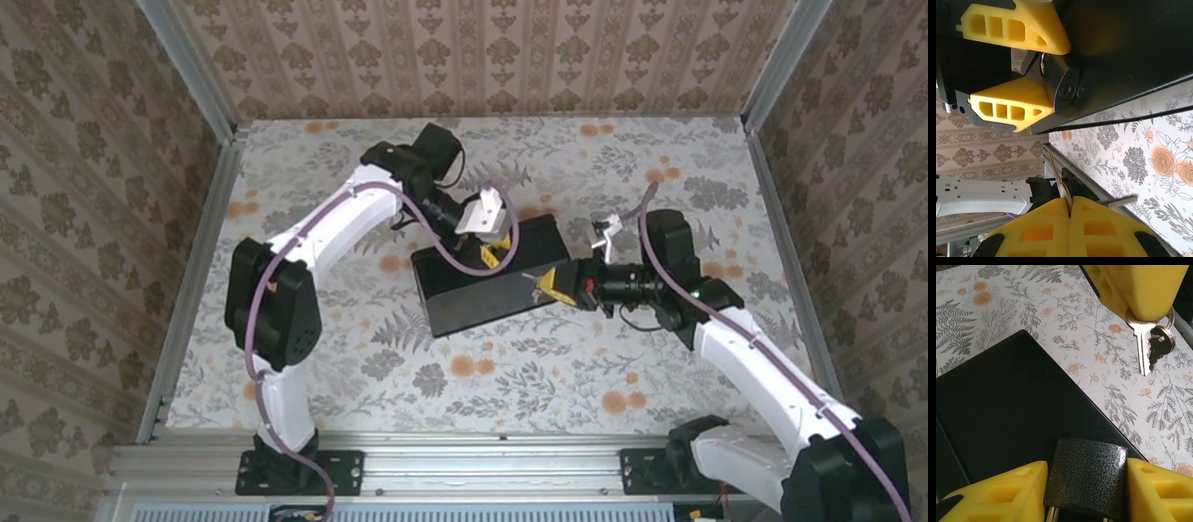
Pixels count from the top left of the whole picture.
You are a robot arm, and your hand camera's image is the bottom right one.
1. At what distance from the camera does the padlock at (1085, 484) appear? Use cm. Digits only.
8.0
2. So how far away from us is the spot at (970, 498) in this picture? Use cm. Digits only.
6.5
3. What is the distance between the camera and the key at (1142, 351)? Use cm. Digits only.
9.2
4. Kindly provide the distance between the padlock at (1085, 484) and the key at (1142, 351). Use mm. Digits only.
62
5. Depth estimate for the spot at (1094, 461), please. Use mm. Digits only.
83
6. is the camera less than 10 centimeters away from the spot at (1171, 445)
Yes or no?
No.
